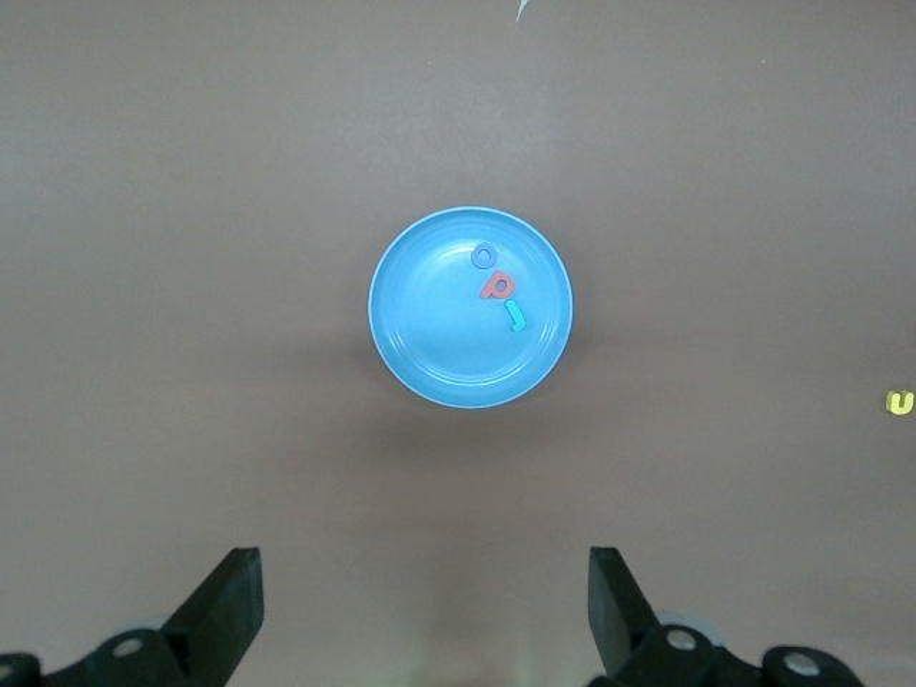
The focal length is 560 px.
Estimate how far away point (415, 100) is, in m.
0.518
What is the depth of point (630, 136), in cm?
52.6
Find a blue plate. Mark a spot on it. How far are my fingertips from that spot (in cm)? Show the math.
Where the fingertips would meet: at (427, 559), depth ≈ 16.4 cm
Blue plate: at (473, 292), depth ≈ 55.1 cm
Forward = object depth − fingertip depth = 55.1 − 16.4 = 38.7 cm
Right of the fingertips ≈ 2.1 cm
Down from the fingertips ≈ -11.9 cm
Total distance = √(forward² + right² + down²) = √(38.7² + 2.1² + (-11.9)²) = 40.5 cm
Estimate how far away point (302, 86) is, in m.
0.515
